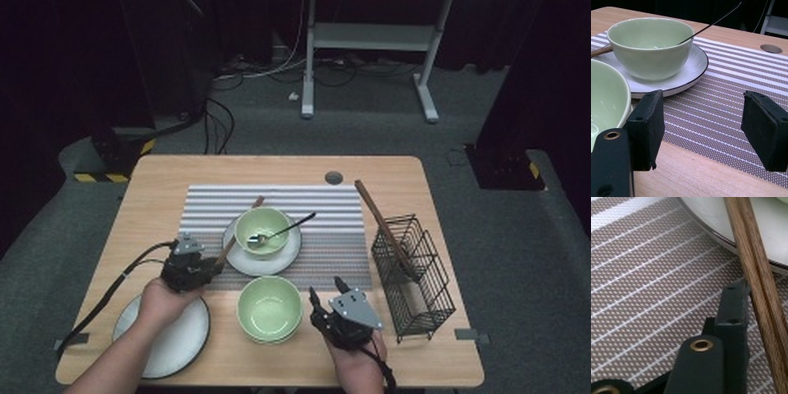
The direct distance between the spot at (592, 266) and the wooden chopsticks at (760, 283) works out to 10.2 centimeters.
The direct distance between the spot at (782, 210) and the spot at (720, 283) works out to 6.0 centimeters.
The direct distance between the spot at (640, 254) and the spot at (606, 335) works out to 4.8 centimeters.
The direct distance between the spot at (595, 377) and the spot at (755, 279) works out to 8.6 centimeters.
From the camera's viewpoint, the closer of the wooden chopsticks at (760, 283) and the spot at (592, 266) is the wooden chopsticks at (760, 283).
The spot at (595, 377) has a depth from the camera of 12.9 centimeters.
